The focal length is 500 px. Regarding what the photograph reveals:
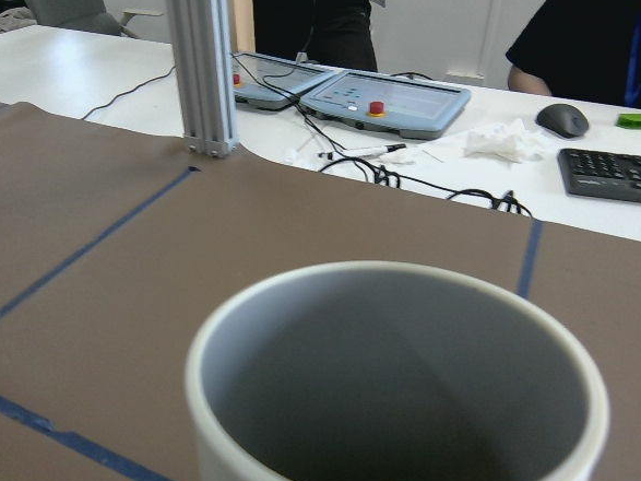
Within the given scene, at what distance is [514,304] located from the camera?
0.125m

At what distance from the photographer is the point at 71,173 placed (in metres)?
0.619

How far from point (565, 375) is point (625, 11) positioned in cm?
129.6

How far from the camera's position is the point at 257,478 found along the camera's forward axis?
83 millimetres

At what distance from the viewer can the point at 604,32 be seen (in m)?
1.164

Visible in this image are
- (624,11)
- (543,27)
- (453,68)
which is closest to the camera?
(624,11)

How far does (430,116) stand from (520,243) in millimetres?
495

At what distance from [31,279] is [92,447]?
0.670ft

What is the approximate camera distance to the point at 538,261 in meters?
0.485

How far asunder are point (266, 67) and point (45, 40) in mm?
791

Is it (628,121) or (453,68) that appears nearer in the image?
(628,121)

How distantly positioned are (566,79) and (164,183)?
109.1cm

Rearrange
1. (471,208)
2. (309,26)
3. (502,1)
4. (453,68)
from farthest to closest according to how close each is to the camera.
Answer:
(453,68), (502,1), (309,26), (471,208)

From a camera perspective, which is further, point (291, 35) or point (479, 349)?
point (291, 35)

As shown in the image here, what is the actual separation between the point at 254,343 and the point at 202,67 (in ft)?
1.668

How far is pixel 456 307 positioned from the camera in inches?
5.31

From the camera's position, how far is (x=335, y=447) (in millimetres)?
158

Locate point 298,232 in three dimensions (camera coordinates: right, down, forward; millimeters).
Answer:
(-23, -8, 521)

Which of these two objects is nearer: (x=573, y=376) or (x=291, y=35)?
(x=573, y=376)

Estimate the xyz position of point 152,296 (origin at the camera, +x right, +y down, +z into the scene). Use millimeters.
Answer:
(-148, 49, 441)

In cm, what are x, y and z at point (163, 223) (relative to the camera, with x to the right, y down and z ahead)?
(-16.7, -1.8, 53.2)

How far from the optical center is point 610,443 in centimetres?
33.1

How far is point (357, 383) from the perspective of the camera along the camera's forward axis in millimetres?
150
